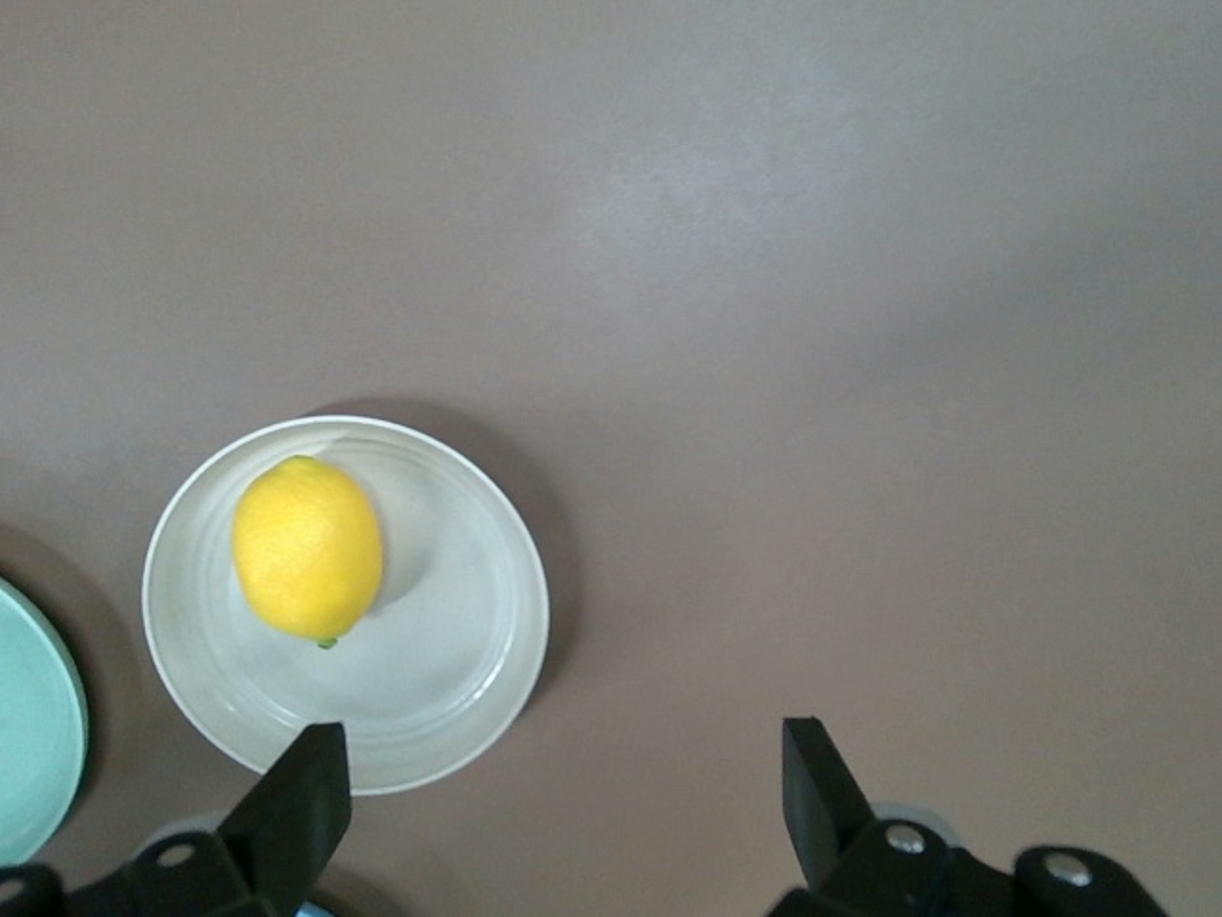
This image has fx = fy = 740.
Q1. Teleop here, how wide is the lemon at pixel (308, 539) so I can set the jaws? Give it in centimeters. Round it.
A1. 8 cm

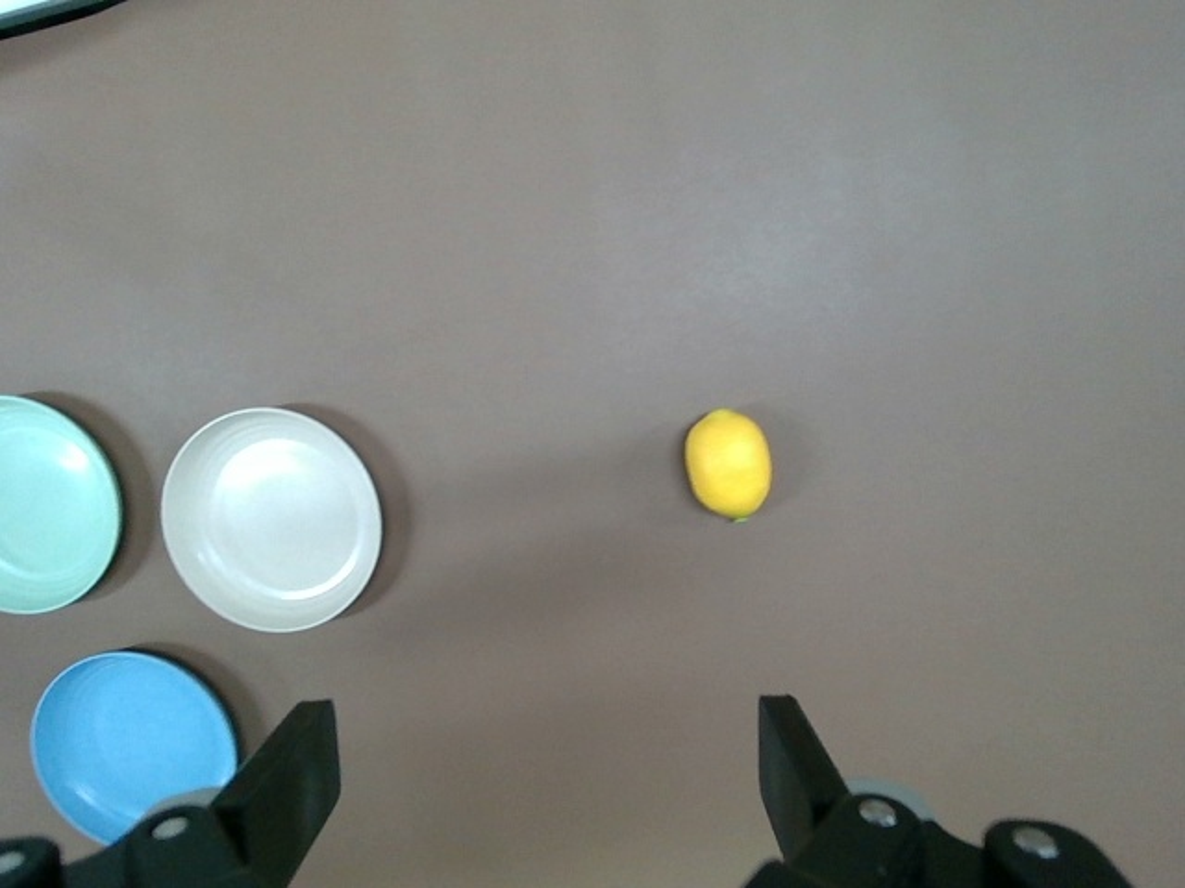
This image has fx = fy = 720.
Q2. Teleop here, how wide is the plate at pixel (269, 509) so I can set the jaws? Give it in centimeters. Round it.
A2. 20 cm

